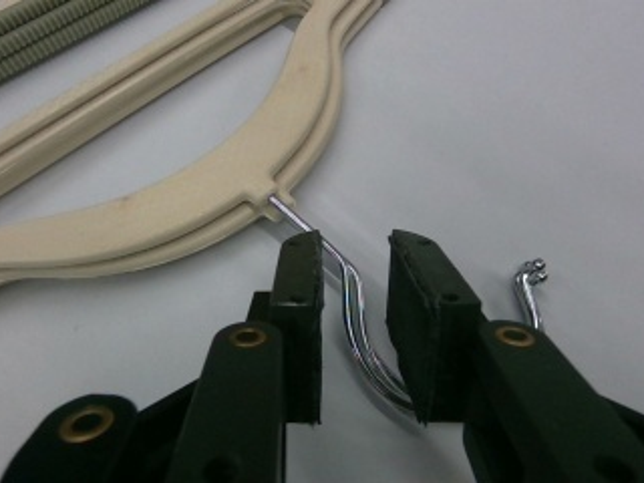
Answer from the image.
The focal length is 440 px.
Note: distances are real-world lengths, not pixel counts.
The spot at 31,39 lies at a distance from the spot at 510,367 of about 195 mm.
How much farther the spot at 484,153 is than the spot at 288,292 from the camera: 69 mm.
Depth-wise, the spot at 53,230 exceeds the spot at 510,367 by 60 mm.
The camera sees the spot at 542,25 at a depth of 178 mm.
The distance between the lens and the spot at 331,69 is 158 mm.
In this image, the depth of the spot at 31,39 is roughly 163 mm.
The distance separating the spot at 288,292 and the spot at 53,230 is roughly 85 mm.
The Euclidean distance from the spot at 542,25 to the spot at 484,153 measures 77 mm.
